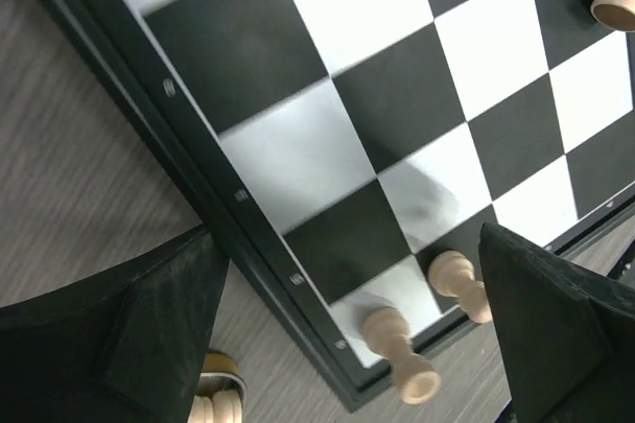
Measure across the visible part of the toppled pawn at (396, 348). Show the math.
True size ≈ 3.7 cm
Edges: (373, 312), (428, 398)
Size in the image = √((428 − 373)² + (398 − 312)²) = 102 px
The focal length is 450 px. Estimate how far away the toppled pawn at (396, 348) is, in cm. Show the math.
Depth = focal length × true size / size in the image = 450 × 3.7 / 102 = 16.3 cm
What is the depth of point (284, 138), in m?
0.143
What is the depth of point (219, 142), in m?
0.136
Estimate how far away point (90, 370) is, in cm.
7.2
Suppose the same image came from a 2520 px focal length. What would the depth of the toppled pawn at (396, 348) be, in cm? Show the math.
Depth = focal length × true size / size in the image = 2520 × 3.7 / 102 = 91.4 cm
